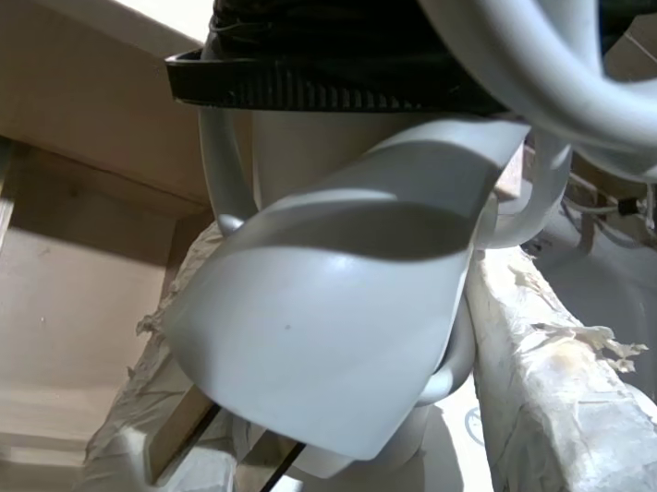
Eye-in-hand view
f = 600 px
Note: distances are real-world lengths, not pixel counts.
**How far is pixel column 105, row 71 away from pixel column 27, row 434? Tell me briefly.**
Around 21.6 inches.

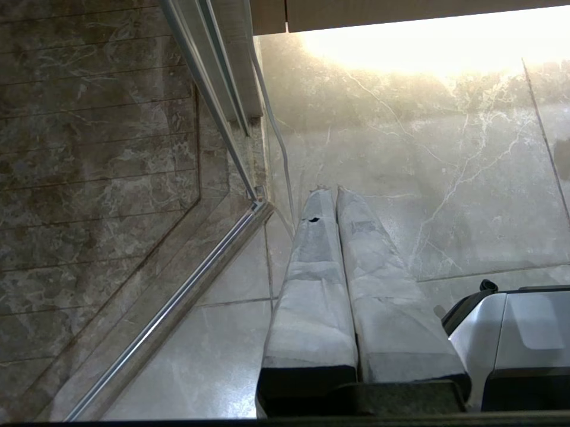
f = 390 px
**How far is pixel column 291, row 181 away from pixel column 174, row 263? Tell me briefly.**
Around 10.5 inches.

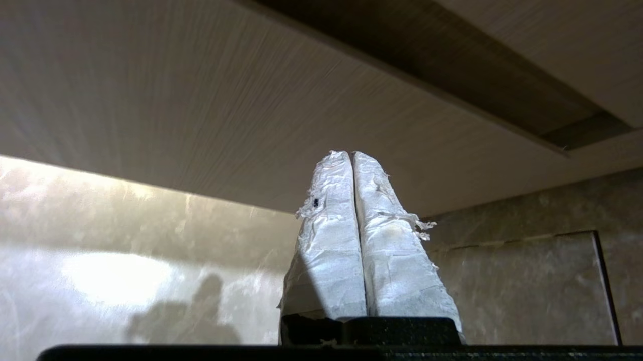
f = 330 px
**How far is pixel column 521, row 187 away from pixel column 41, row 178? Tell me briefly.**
Around 22.1 inches.

